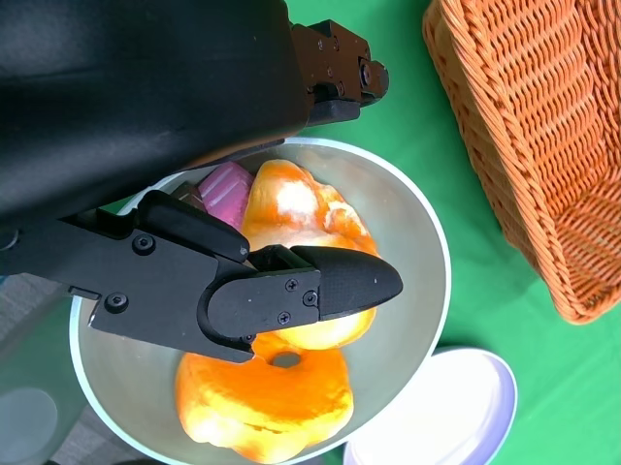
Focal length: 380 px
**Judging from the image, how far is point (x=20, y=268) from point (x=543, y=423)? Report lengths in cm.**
About 56.1 centimeters, straight-line.

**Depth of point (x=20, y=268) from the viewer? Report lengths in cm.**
Roughly 8.0 centimeters.

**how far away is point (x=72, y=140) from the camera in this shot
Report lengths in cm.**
6.3 centimeters, roughly.

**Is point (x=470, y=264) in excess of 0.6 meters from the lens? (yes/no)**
no

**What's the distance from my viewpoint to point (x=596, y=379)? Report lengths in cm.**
It's 46.5 centimeters away.

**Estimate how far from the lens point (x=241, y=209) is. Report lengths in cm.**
Looks like 20.6 centimeters.

